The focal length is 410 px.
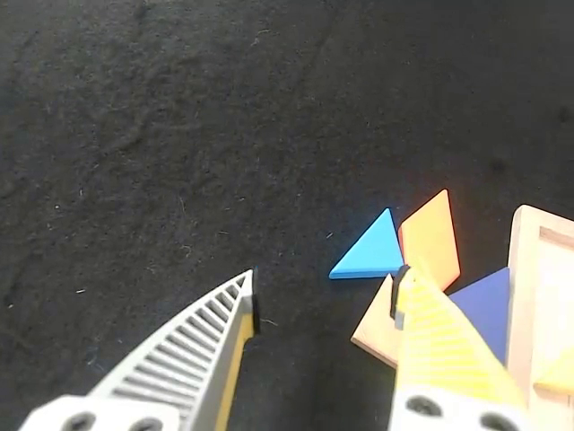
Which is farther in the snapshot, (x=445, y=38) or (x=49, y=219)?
(x=445, y=38)

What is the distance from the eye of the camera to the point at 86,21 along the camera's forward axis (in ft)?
0.855

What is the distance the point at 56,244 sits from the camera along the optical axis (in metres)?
0.187

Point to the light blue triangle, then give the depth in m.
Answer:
(371,251), 0.187 m

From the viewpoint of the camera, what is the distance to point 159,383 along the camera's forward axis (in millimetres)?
84

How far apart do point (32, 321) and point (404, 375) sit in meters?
0.152

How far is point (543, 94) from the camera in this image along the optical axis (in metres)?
0.263

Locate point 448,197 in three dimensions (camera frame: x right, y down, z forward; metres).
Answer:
(0.091, -0.007, 0.218)

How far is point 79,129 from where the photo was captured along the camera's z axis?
0.722 feet

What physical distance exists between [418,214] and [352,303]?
2.17 inches

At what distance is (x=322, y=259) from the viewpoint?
0.194m

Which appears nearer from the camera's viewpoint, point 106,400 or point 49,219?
point 106,400

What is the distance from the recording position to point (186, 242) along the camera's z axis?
19.2 centimetres

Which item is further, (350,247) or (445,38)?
(445,38)

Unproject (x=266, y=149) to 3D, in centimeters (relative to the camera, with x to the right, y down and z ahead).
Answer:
(-0.6, -3.4, 22.4)

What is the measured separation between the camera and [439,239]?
7.62 inches

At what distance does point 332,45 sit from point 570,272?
189 mm

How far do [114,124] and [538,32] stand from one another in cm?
29.8
